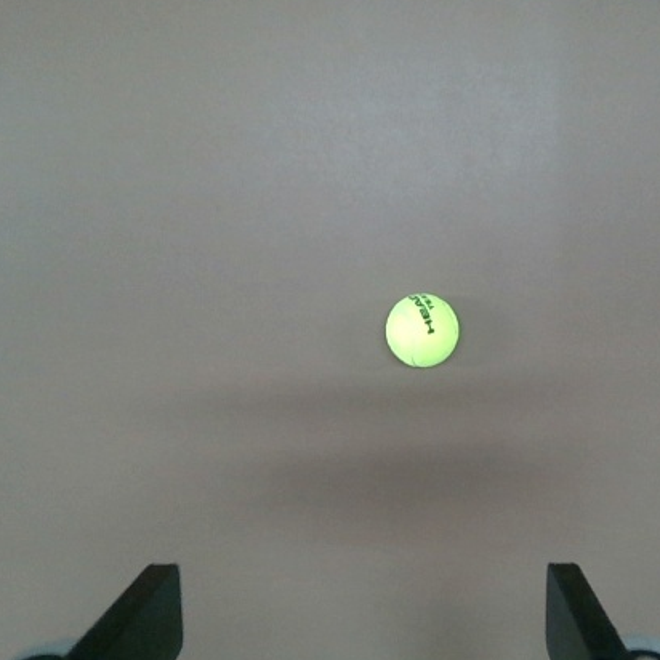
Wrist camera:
1. fingertips to the tennis ball, forward component along the tool axis only?
about 38.6 cm
2. State the up/down offset of the tennis ball from the gripper's pointing line in the gripper's frame.
4.8 cm up
3. How far must the arm move sideways so the gripper is aligned with the tennis ball?
2.6 cm right
